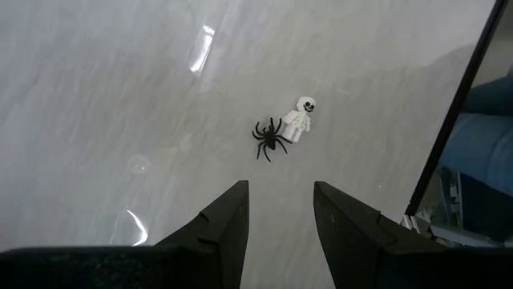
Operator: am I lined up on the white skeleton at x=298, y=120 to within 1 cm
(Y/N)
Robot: N
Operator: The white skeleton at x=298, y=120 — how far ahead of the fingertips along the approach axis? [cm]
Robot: 9.6 cm
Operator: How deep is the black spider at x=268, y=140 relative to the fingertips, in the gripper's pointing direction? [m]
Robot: 0.089 m
